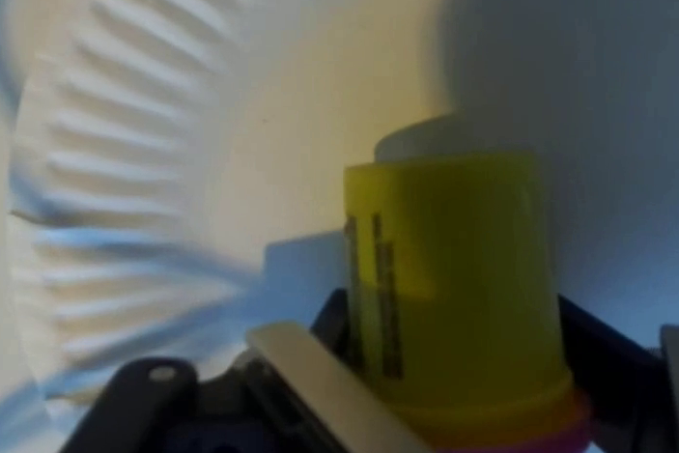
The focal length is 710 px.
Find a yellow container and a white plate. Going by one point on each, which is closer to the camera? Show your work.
Yellow container: at (455, 356), depth ≈ 12.3 cm
White plate: at (305, 12), depth ≈ 14.4 cm
Comparison: 12.3 < 14.4
Closer to the camera: yellow container
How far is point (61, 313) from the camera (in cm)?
16.5
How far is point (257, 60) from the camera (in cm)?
14.7
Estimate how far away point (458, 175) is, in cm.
12.6
